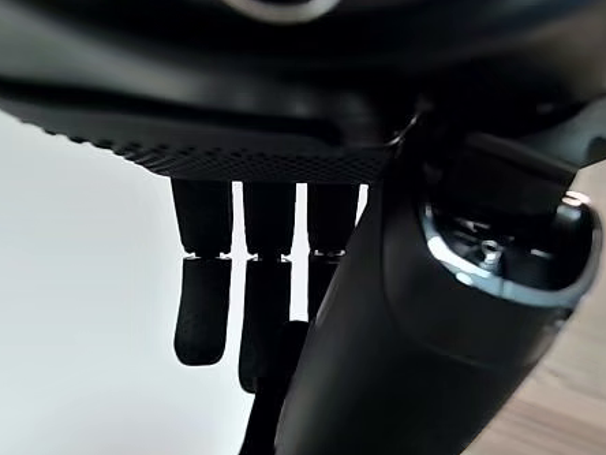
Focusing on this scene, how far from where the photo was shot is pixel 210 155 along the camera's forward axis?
80 mm

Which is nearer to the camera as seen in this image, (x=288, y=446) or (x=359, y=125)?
(x=359, y=125)

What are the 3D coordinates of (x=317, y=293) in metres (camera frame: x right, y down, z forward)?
(0.005, 0.024, 0.148)

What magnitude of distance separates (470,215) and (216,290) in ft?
0.36

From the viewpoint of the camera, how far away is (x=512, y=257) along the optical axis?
6.0cm

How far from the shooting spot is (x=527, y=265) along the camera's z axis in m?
0.06

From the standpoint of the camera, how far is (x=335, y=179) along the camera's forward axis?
9.2 cm

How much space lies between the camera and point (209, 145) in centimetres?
7.3

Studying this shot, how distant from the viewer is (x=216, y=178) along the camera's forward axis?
9.5cm

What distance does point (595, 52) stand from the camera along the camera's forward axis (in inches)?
2.11

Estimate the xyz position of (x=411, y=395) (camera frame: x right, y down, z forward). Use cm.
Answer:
(2.0, 3.0, 7.2)

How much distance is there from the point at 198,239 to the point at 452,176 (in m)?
0.11

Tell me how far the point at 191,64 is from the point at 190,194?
0.282 feet

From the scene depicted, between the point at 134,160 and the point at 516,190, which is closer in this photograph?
the point at 516,190

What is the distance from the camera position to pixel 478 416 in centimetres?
7.3

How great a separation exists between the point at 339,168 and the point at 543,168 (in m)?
0.04

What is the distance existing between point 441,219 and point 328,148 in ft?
0.07

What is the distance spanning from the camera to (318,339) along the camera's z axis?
8.1 centimetres

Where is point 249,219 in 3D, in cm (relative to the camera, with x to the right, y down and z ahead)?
(-1.9, -0.3, 14.5)

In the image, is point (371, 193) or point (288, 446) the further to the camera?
point (288, 446)
